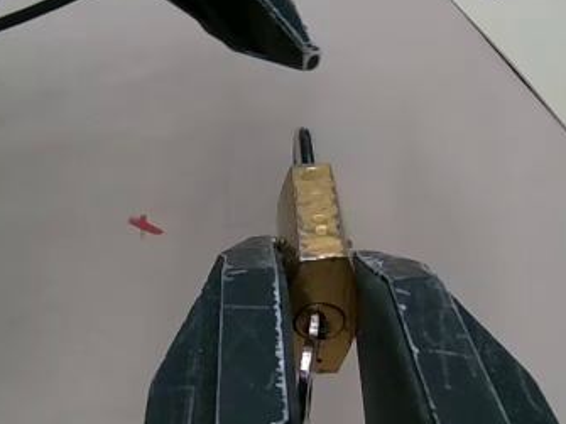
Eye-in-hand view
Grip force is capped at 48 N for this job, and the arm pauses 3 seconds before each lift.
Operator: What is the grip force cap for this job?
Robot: The grip force cap is 48 N.
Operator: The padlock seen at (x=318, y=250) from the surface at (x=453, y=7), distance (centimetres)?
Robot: approx. 33.1 cm
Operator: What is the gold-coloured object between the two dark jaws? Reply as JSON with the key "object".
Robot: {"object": "padlock"}
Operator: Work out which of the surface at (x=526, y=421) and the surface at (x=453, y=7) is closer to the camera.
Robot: the surface at (x=526, y=421)
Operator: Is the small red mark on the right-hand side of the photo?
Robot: No, it's on the left.
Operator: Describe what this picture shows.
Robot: Two dark, scuffed gripper jaws hold a brass padlock with a key in it over a pale surface that has a small red mark, and another dark piece reaches in from the top.
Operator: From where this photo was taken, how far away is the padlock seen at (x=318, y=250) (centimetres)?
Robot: approx. 9.5 cm
